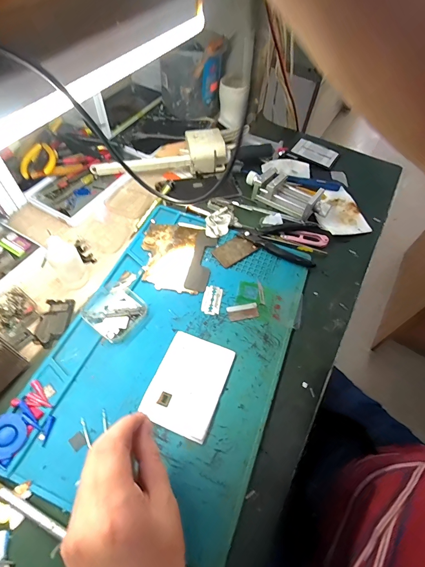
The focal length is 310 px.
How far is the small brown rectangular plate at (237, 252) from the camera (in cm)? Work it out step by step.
Edge pixels: (217, 261), (251, 242)
True size across the line of sight: about 5.6 cm
Size in pixels = sqrt((251 - 217)^2 + (261 - 242)^2) = 39 px
Distance = focal length * true size / size in pixels = 310 * 5.6 / 39 = 44.5 cm
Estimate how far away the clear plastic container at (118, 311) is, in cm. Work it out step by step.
Edge pixels: (134, 293), (96, 332)
True size across the line of sight: about 6.6 cm
Size in pixels = sqrt((134 - 96)^2 + (332 - 293)^2) = 54 px
Distance = focal length * true size / size in pixels = 310 * 6.6 / 54 = 37.9 cm
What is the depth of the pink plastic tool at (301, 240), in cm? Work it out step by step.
Edge pixels: (280, 233), (328, 243)
True size across the line of sight: about 7.3 cm
Size in pixels = sqrt((328 - 280)^2 + (243 - 233)^2) = 49 px
Distance = focal length * true size / size in pixels = 310 * 7.3 / 49 = 46.2 cm
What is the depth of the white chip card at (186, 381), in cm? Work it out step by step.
Edge pixels: (205, 340), (168, 430)
True size across the line of sight: about 10.7 cm
Size in pixels = sqrt((205 - 168)^2 + (430 - 340)^2) = 97 px
Distance = focal length * true size / size in pixels = 310 * 10.7 / 97 = 34.2 cm
